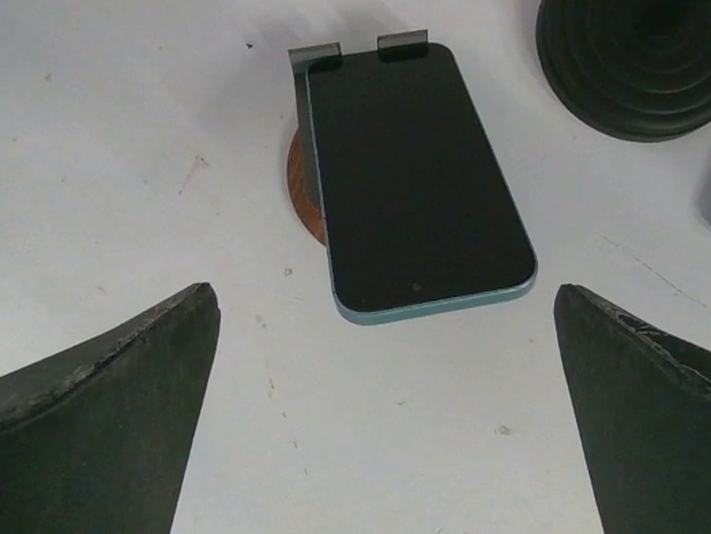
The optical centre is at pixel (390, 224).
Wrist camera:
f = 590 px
### Using the camera's axis convention (x right, y down, z forward), give the vector in cm that goes from the gripper's fingertips to the phone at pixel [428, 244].
[1.6, -1.1, 5.9]

